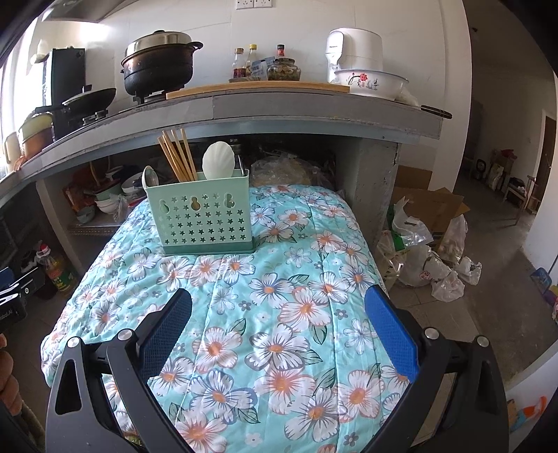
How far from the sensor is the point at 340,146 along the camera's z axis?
718mm

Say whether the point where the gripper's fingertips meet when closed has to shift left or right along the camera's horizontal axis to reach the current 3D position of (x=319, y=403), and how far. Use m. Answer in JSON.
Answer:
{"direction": "right", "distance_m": 0.047}

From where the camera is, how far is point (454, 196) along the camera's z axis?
2.586 ft

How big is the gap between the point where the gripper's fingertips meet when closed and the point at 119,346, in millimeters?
96

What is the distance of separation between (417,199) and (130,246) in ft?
3.33

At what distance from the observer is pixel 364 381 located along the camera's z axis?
191mm

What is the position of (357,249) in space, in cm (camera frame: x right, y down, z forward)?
(15.4, 3.6, 38.5)

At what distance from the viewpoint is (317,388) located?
0.632ft

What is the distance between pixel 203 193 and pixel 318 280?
0.23 m

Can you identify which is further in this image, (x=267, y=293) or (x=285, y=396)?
(x=267, y=293)

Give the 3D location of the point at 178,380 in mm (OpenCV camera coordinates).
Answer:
(-120, 185, 196)

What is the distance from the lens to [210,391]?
18.8 cm

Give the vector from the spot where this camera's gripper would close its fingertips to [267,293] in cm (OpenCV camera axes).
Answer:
(-1.5, 5.8, 18.4)

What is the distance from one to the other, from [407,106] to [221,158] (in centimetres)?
47.5

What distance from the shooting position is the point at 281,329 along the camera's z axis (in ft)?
0.86

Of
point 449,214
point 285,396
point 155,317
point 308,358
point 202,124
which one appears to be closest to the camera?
point 155,317

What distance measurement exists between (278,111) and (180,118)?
235mm

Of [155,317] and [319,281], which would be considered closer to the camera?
[155,317]

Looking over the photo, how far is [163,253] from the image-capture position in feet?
1.27

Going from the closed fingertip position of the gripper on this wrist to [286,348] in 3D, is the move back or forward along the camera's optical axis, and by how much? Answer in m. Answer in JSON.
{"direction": "forward", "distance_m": 0.111}

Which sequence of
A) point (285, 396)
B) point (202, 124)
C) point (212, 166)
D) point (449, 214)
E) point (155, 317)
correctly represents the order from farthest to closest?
point (449, 214), point (202, 124), point (212, 166), point (285, 396), point (155, 317)

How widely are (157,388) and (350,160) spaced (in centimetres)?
71.8

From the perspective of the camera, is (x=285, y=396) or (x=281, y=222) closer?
(x=285, y=396)

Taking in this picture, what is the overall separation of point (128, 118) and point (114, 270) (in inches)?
15.36

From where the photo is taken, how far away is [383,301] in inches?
3.54

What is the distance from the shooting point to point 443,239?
38.45 inches

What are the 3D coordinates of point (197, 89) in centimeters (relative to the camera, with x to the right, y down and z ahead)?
(-18.5, -33.2, 40.1)
